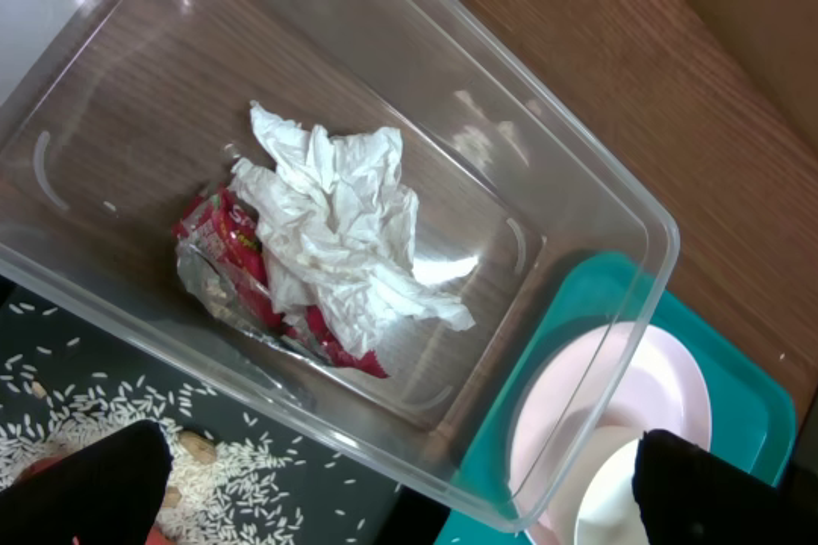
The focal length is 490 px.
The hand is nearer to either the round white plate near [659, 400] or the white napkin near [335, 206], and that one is the white napkin.
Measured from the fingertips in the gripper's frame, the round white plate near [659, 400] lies 8.2 inches to the right, 7.6 inches down and 9.5 inches forward.
